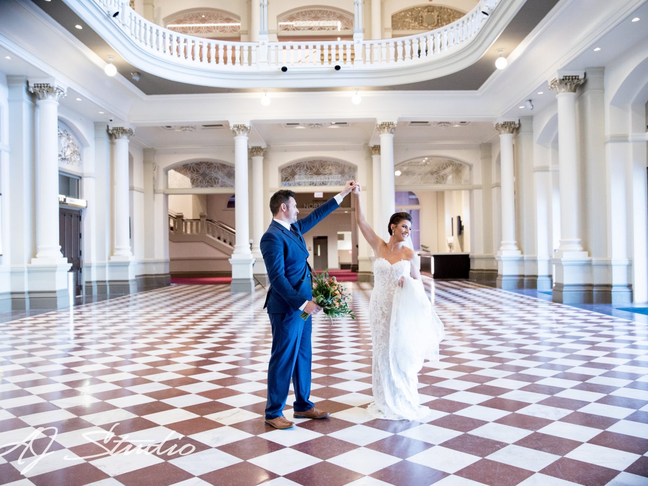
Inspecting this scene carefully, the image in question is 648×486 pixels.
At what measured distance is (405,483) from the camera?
285cm

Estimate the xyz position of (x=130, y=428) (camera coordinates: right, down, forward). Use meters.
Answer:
(-1.39, 1.33, 3.83)

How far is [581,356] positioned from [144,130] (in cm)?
1524

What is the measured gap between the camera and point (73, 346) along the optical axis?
7.24 metres

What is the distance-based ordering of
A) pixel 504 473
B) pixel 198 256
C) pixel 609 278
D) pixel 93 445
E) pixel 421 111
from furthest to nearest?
pixel 198 256
pixel 421 111
pixel 609 278
pixel 93 445
pixel 504 473

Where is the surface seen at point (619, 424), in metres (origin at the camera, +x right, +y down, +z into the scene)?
(2.08, 1.28, 3.70)

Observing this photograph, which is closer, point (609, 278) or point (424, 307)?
point (424, 307)

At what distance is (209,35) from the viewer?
65.0ft

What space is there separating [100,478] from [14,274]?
33.5ft

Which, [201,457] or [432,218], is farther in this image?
[432,218]

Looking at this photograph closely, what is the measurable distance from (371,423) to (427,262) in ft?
64.3

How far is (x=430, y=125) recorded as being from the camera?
17.8m

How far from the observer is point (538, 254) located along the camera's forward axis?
15176 millimetres

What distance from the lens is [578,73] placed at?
11317 millimetres

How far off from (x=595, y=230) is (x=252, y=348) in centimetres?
814

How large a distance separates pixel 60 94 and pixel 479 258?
579 inches

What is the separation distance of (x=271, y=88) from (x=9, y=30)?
6523mm

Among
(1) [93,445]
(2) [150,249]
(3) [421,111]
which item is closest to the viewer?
(1) [93,445]

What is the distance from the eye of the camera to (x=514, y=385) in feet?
16.0

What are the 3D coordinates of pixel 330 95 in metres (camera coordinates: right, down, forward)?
(0.20, -4.25, 15.30)

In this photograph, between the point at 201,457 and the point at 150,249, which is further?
the point at 150,249

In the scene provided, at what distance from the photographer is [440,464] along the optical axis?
122 inches

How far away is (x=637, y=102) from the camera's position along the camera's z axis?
1072 centimetres
